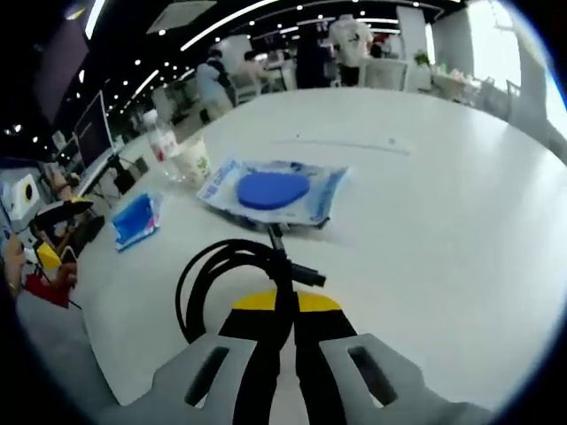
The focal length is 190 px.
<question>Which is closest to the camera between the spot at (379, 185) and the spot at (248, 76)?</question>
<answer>the spot at (379, 185)</answer>
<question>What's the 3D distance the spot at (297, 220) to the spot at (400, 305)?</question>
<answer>13.2 cm</answer>
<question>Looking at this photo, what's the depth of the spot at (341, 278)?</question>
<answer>15.7 cm</answer>
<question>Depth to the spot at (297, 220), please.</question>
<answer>19.7 cm</answer>
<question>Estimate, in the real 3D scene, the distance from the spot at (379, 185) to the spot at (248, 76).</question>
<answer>285.4 cm</answer>
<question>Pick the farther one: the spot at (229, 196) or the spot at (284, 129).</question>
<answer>the spot at (284, 129)</answer>
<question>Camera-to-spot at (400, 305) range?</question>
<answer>12.3 cm</answer>
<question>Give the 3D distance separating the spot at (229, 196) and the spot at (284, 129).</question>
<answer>25.3 cm</answer>
